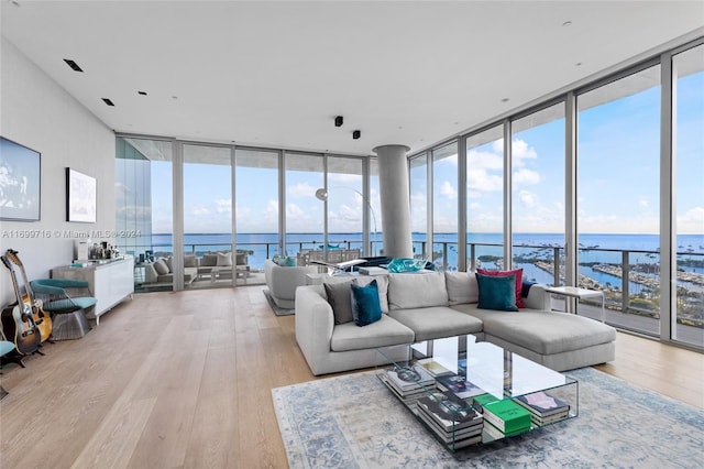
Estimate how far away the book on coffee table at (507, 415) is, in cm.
179.0
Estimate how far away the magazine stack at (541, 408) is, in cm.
189.5
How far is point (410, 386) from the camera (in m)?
2.22
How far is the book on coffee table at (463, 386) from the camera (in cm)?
203.3
